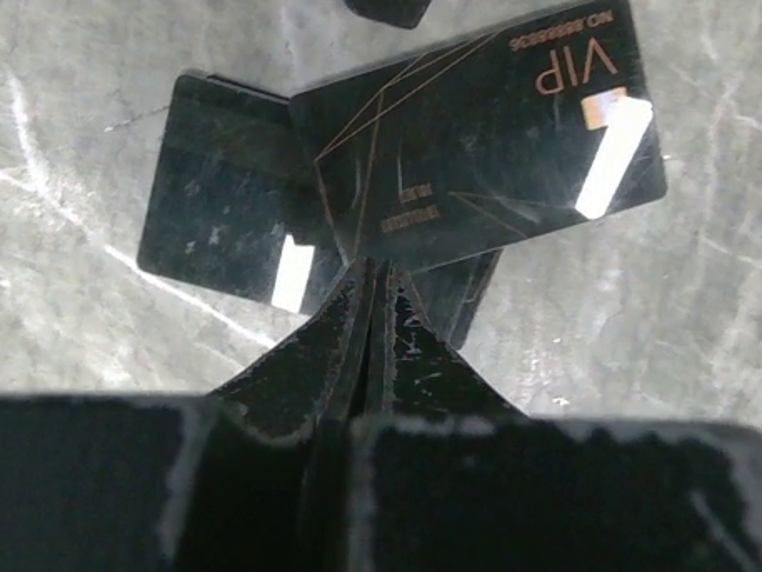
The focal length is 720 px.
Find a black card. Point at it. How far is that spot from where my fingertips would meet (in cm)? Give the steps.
Where the fingertips would meet: at (382, 279), depth ≈ 14.9 cm
Black card: at (484, 144), depth ≈ 18.2 cm
Forward = object depth - fingertip depth = 18.2 - 14.9 = 3.3 cm
Right of the fingertips ≈ 2.4 cm
Down from the fingertips ≈ -3.0 cm
Total distance = √(forward² + right² + down²) = √(3.3² + 2.4² + (-3.0)²) = 5.1 cm
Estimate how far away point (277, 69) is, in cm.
17.6
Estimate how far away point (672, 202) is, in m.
0.19
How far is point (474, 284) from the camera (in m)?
0.19
